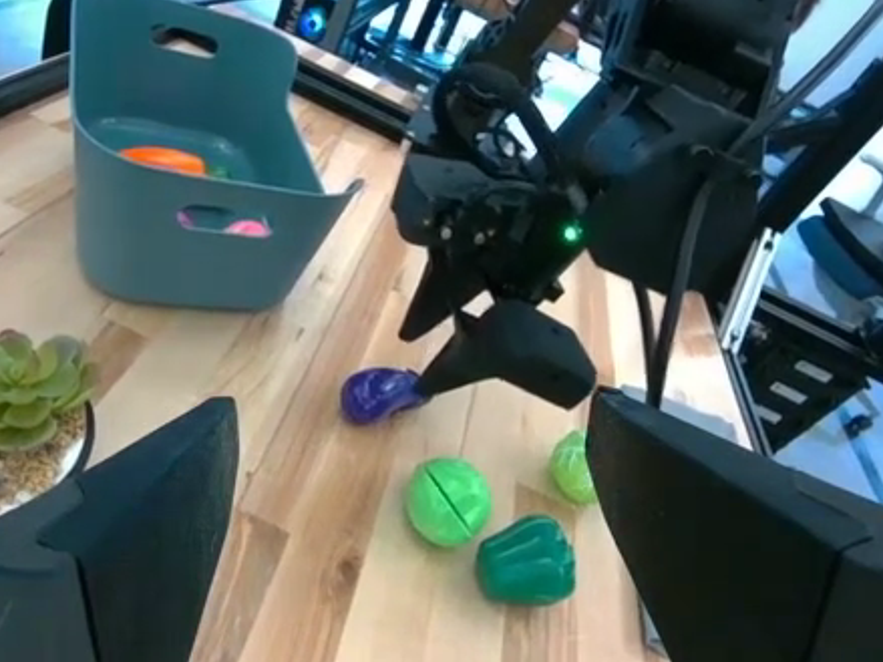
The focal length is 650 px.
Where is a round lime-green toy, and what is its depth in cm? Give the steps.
Pixel: (447, 493)
Edges: (447, 457), (447, 546)
Apparent size = 546 - 457 = 89 px
True size ≈ 4.9 cm
Depth = focal length * true size / apparent size = 650 * 4.9 / 89 = 35.8 cm
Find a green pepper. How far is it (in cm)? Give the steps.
Pixel: (527, 552)
Edges: (477, 560), (574, 560)
Apparent size = 574 - 477 = 97 px
True size ≈ 5.3 cm
Depth = focal length * true size / apparent size = 650 * 5.3 / 97 = 35.5 cm
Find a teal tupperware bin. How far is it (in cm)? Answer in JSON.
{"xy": [155, 97], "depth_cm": 59.4}
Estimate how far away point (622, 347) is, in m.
0.65
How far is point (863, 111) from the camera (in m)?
0.68
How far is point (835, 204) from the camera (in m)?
2.75
